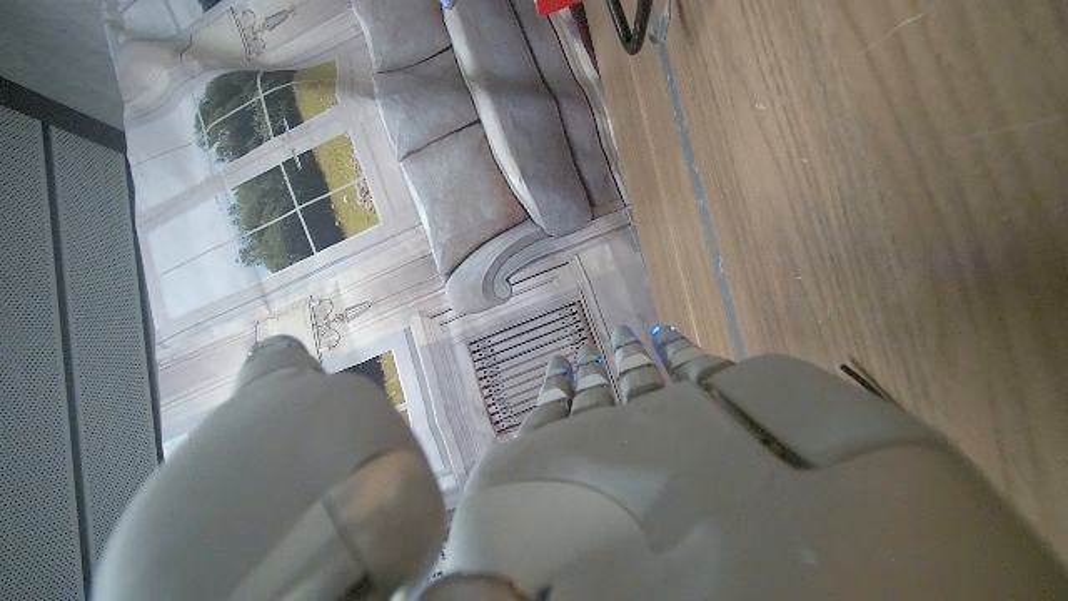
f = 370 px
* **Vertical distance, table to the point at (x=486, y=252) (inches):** 9.0
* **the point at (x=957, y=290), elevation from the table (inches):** 0.0
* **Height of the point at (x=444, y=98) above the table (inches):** 9.6
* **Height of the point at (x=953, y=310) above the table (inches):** 0.0
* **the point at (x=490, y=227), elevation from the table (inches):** 8.5
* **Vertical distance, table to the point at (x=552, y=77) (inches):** 2.7
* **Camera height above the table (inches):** 4.4
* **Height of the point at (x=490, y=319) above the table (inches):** 9.5
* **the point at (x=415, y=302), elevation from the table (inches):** 14.0
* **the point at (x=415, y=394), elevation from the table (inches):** 14.9
